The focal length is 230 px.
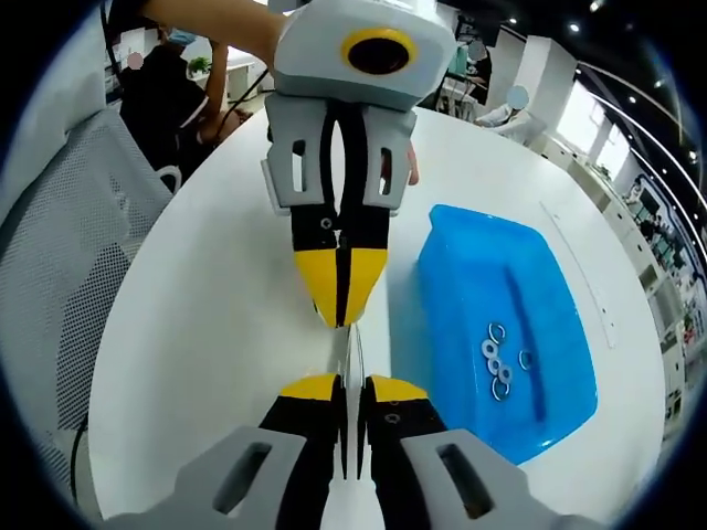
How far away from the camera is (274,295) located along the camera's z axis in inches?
6.08

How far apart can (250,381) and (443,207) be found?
17.0 centimetres

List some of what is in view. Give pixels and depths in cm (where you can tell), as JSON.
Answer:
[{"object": "thin silver tweezers", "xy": [356, 359], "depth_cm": 13.6}, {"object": "container", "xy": [464, 286]}]

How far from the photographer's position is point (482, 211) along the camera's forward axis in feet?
0.85

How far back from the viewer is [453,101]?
1620mm

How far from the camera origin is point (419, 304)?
0.17 m

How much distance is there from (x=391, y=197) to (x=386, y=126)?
1.58 inches

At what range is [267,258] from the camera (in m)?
0.17

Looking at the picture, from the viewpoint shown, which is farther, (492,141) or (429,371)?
(492,141)

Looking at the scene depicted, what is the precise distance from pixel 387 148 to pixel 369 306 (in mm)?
102

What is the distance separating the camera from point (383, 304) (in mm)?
163

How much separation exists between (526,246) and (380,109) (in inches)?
6.83

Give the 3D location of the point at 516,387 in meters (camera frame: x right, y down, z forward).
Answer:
(0.122, 0.089, 0.130)

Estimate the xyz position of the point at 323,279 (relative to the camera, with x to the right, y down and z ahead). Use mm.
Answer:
(-16, 5, 117)

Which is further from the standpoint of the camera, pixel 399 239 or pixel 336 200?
pixel 336 200

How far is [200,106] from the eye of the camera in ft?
1.47

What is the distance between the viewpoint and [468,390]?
0.09 metres

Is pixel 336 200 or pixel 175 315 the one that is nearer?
pixel 175 315
